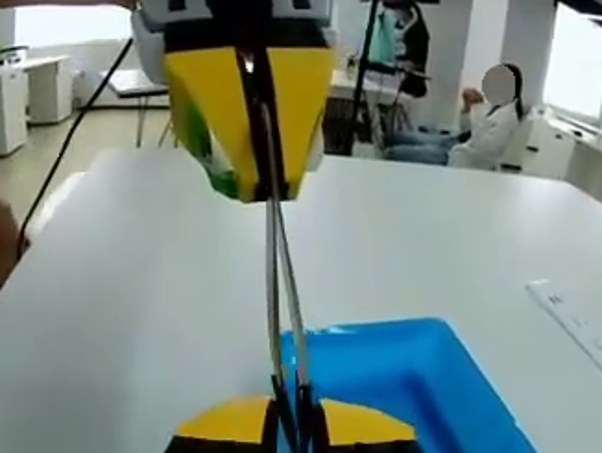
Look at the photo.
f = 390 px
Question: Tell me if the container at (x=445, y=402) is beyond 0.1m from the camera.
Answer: yes

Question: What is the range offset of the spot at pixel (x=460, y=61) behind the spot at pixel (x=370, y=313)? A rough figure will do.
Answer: ~3.7m

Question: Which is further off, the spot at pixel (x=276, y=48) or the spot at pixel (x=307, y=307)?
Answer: the spot at pixel (x=307, y=307)

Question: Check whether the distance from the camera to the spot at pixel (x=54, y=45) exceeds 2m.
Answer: yes

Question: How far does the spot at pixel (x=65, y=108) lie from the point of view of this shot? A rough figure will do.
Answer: ~3.5m

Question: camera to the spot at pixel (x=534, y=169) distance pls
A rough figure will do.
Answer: ~2.9m

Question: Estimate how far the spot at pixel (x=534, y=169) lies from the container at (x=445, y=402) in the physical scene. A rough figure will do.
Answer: ~3.4m

